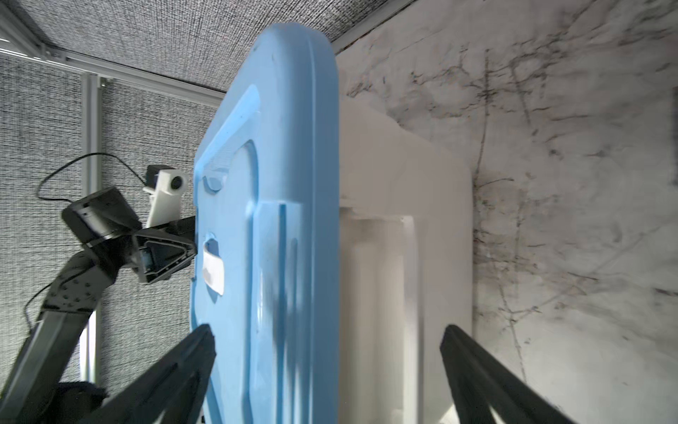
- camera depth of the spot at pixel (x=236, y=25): 42.5 cm
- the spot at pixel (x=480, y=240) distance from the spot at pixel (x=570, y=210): 5.8 cm
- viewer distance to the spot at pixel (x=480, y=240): 19.4 cm
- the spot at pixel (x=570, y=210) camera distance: 15.1 cm
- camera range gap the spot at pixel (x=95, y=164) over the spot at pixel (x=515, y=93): 44.3 cm
